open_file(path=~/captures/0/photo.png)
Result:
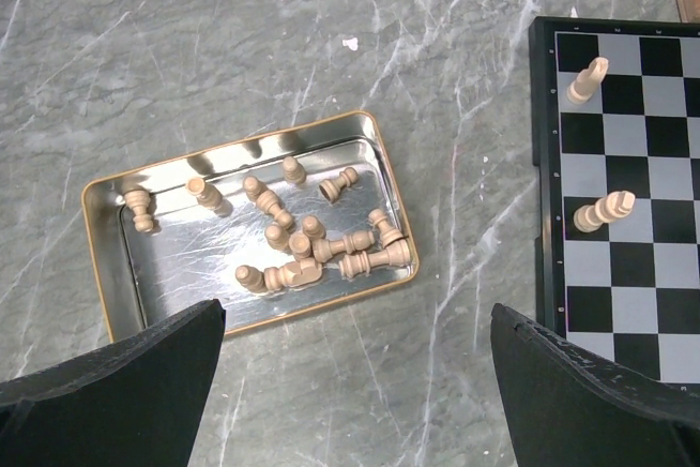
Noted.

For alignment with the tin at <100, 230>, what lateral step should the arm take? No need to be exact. Left: 172 millimeters.
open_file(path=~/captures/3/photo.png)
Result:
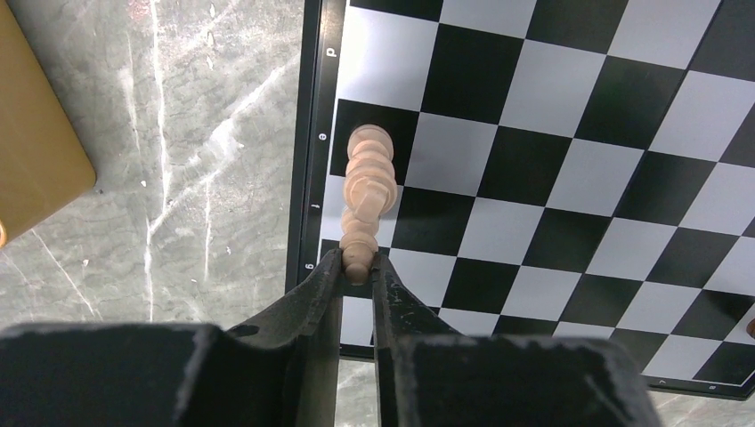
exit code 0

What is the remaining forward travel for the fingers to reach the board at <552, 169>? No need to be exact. ~36 millimeters.
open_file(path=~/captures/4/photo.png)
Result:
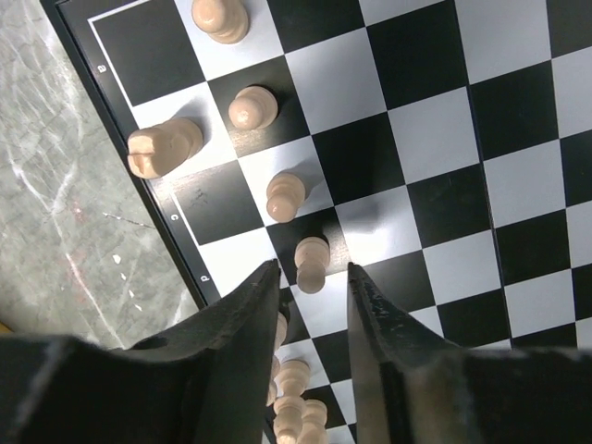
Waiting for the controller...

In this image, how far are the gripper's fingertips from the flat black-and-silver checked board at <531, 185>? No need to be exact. ~100 millimeters.
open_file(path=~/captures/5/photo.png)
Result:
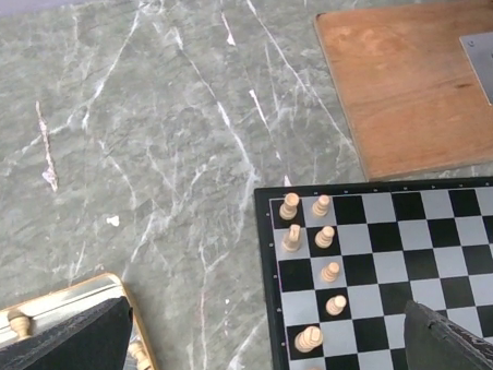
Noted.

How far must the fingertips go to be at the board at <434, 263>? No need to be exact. ~360 millimeters.
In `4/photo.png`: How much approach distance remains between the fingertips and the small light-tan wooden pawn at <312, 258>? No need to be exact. ~12 millimeters.
